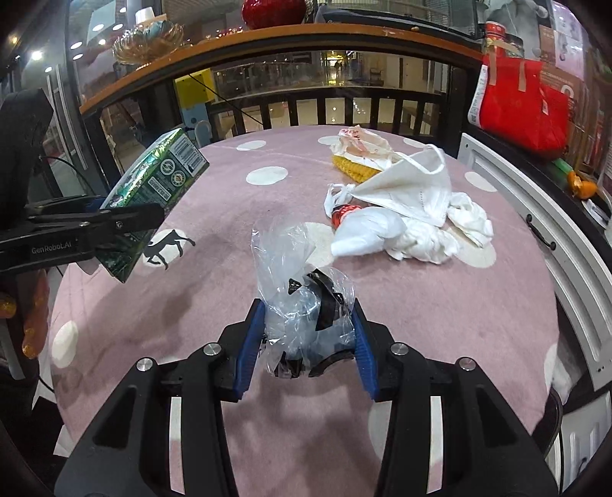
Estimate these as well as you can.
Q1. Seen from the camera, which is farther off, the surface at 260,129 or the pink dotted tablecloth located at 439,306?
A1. the surface at 260,129

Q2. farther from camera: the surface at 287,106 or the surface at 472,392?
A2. the surface at 287,106

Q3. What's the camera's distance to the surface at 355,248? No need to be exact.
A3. 7 inches

